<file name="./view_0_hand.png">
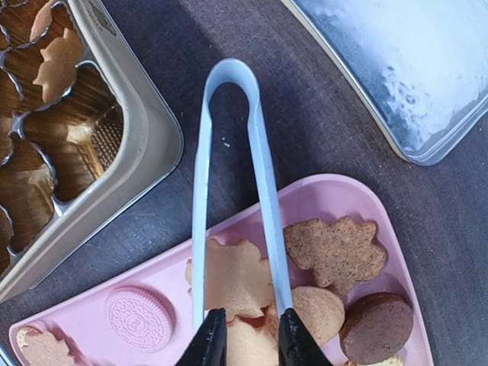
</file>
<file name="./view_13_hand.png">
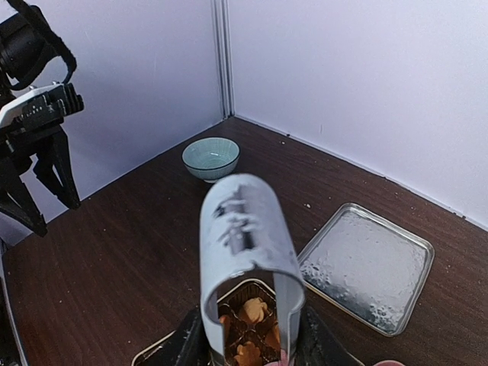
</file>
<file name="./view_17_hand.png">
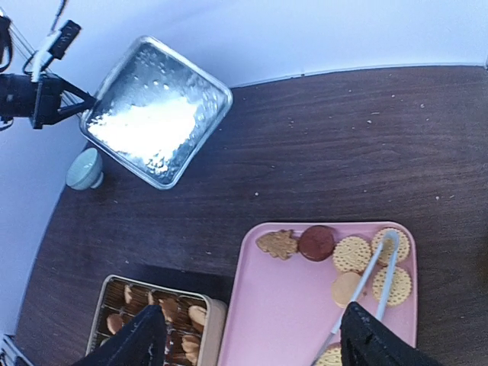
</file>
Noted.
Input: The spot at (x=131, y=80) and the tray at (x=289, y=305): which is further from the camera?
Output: The spot at (x=131, y=80).
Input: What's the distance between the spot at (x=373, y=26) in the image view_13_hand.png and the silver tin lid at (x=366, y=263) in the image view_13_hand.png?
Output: Approximately 42.0 centimeters.
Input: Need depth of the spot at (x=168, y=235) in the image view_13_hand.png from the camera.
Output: Approximately 41.0 centimeters.
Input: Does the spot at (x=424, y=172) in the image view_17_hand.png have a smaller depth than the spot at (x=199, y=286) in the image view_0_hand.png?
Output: No.
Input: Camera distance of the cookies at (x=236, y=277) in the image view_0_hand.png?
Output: Approximately 11.5 centimeters.
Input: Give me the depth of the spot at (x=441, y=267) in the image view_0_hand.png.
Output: Approximately 12.6 centimeters.
